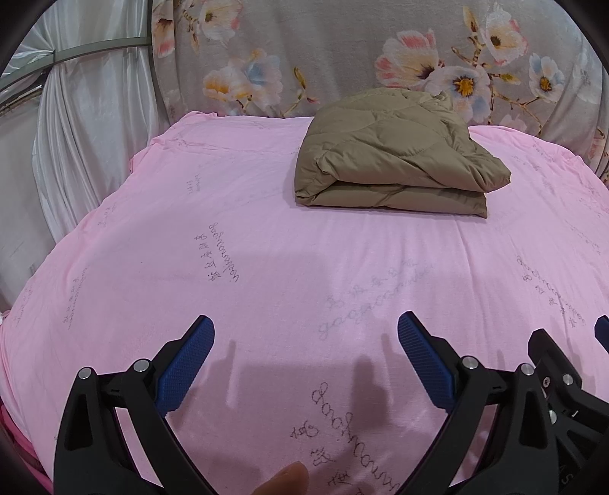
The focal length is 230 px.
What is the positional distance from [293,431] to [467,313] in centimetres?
14.4

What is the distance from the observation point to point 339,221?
0.246m

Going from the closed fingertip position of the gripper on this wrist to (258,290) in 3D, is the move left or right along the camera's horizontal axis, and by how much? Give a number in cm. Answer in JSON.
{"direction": "left", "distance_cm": 3.7}

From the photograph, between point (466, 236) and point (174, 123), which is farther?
point (174, 123)

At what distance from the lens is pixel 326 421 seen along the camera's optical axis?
0.103 m

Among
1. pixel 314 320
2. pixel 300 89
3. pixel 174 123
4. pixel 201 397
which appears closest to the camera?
pixel 201 397

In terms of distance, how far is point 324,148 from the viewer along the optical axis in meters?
0.250

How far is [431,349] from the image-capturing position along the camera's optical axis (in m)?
0.076

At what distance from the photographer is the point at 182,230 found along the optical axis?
0.263 m

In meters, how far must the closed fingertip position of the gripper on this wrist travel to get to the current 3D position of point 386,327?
0.061

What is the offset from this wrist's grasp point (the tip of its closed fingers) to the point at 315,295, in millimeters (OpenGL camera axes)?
(8, -3, -45)

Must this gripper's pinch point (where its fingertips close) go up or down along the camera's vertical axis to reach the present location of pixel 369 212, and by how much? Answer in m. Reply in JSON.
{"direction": "up", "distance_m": 0.073}

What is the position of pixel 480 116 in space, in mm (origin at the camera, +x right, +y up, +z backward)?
(517, 383, -459)

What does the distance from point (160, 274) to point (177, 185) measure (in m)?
0.244

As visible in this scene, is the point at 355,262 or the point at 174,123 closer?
the point at 355,262

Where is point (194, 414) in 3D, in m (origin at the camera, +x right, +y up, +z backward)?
(-0.069, -0.104, -0.105)

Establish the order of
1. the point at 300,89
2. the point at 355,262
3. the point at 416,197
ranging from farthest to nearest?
1. the point at 300,89
2. the point at 416,197
3. the point at 355,262

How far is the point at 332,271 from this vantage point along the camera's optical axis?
192 millimetres

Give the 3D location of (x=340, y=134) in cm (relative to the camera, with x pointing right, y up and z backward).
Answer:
(4.3, 13.6, -25.6)

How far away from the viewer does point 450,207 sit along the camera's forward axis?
0.226 m

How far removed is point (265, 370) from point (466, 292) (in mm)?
162

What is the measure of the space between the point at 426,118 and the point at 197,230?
1.097 feet

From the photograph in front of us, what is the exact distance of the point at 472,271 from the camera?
166 mm

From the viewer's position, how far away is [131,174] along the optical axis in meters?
0.489

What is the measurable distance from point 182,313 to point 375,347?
0.498 feet

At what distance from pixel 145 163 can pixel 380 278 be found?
1.960ft

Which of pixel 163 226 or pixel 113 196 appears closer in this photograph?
pixel 163 226
